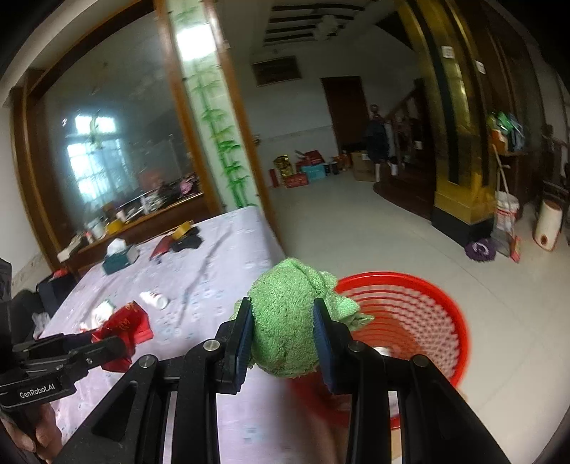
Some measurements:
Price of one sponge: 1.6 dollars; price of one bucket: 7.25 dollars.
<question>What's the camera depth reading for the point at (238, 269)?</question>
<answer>442 millimetres</answer>
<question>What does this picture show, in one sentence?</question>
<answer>It shows a robot gripper holding up a crumpled cloth beside a covered table in a tiled room of a home.</answer>
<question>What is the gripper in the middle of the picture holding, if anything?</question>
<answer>It is holding a crumpled light green cloth.</answer>
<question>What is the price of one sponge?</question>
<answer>One sponge costs 1.6 dollars.</answer>
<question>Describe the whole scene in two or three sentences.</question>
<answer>A room with a pale tiled floor has a long table covered by a light patterned cloth, with a large mirror and a panel decorated with green bamboo on the left. A black two-fingered gripper holds a crumpled green cloth in front of a round red object, and another dark gripper with something red is at the left edge. Steps, a dark door and assorted household items are in the background.</answer>
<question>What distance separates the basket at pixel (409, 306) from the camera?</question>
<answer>256 millimetres</answer>
